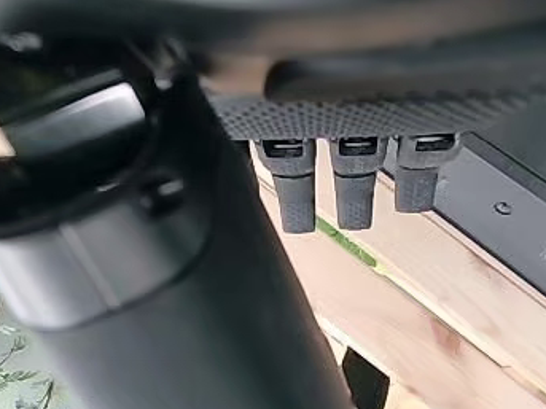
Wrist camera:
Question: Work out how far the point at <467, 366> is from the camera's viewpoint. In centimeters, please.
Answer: I'd estimate 36.8 cm.

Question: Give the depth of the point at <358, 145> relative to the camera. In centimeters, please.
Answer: It's 14.4 cm away.

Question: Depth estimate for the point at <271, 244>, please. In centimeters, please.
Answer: 7.2 cm.

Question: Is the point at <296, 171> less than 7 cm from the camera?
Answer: Nope.

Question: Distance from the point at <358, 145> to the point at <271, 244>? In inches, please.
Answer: approx 3.1 in

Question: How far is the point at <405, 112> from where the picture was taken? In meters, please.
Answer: 0.085 m, roughly.

